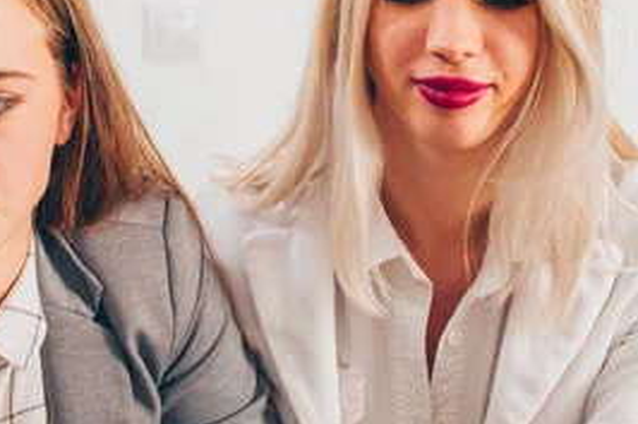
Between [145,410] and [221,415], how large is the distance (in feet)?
0.26

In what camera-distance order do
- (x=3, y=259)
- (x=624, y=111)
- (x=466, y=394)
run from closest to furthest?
1. (x=3, y=259)
2. (x=466, y=394)
3. (x=624, y=111)

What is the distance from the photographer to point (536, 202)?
125 centimetres

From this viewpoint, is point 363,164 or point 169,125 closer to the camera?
point 363,164

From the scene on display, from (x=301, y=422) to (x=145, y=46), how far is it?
48.6 inches

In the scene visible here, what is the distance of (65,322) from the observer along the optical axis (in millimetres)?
1098

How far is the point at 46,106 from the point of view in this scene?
1038 millimetres

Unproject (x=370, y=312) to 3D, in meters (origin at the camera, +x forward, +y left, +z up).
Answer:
(1.26, -0.04, -0.09)

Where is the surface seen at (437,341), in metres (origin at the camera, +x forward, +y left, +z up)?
(1.30, -0.11, -0.12)

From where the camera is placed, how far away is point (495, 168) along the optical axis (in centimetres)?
127

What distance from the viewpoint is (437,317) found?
1307mm

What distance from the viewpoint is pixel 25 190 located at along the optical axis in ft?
3.33

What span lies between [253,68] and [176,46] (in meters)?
0.16

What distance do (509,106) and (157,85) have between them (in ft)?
3.95

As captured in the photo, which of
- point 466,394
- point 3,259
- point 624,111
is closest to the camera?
point 3,259

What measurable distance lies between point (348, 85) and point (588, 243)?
25 centimetres

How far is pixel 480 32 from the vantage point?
1.16 metres

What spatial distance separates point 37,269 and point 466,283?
407 millimetres

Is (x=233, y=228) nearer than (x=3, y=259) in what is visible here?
No

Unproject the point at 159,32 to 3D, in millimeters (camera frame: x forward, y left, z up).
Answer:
(2325, 263, 298)

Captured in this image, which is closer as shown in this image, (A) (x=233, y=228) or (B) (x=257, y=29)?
(A) (x=233, y=228)

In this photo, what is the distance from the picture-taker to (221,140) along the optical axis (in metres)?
2.44

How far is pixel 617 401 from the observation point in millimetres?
1230
